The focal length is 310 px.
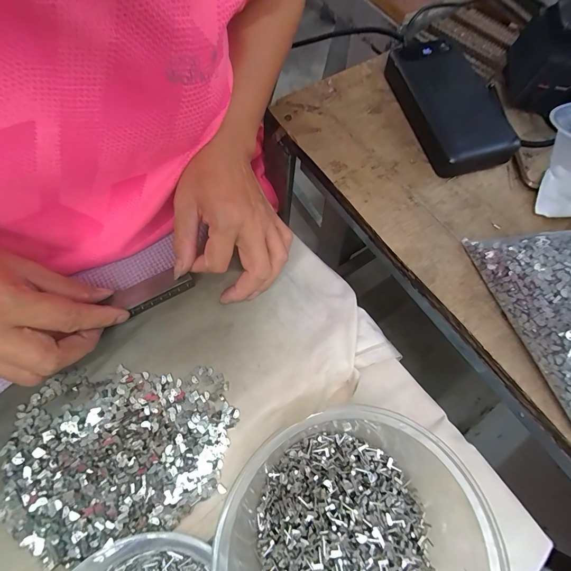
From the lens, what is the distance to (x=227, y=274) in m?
0.276

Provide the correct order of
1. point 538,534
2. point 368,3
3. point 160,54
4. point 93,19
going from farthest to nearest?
1. point 368,3
2. point 538,534
3. point 160,54
4. point 93,19

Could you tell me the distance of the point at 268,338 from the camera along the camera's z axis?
0.255 metres

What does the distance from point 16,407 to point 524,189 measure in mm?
468

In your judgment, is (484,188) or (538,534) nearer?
(538,534)

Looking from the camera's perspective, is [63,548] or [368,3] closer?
[63,548]

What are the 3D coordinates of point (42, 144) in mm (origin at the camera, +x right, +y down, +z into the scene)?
(-150, -87, 189)

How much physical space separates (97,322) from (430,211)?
288mm

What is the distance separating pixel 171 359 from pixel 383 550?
0.190 meters

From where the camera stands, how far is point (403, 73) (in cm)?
31.7

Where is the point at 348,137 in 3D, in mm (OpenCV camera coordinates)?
(63, -148, 307)

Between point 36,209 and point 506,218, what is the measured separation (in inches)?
15.31

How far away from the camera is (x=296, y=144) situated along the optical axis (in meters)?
0.306

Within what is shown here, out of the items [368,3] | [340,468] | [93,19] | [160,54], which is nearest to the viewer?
[93,19]

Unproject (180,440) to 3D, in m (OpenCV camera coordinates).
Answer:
(-0.076, 0.112, 0.221)

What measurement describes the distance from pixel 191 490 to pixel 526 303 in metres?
0.273

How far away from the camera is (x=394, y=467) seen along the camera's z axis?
0.678ft

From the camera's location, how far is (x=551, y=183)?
28.6 centimetres

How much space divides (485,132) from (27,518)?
46.8 cm

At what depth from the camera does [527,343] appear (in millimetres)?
228

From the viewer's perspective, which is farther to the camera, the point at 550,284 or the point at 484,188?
the point at 484,188

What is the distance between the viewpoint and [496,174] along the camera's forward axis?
30.2 centimetres

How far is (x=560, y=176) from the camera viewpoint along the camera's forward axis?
0.927 ft
